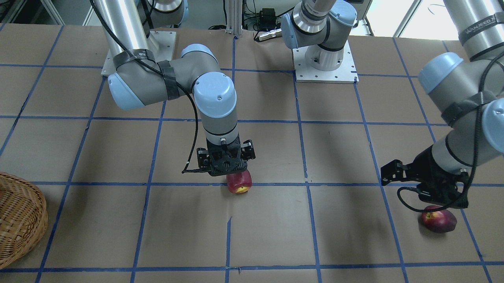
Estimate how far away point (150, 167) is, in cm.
86.8
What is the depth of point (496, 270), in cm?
76.4
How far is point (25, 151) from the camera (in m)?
0.874
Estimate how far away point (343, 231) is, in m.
0.801
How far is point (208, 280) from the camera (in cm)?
71.6
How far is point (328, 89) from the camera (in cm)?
106.4
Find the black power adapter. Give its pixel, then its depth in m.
(267, 16), 2.235 m
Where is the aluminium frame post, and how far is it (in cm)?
(234, 7), 108.5 cm
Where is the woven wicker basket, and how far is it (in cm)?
(24, 210), 76.8 cm
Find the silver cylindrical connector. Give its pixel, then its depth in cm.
(276, 33), 116.7 cm
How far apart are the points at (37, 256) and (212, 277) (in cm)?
46.7
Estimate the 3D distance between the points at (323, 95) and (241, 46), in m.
0.405
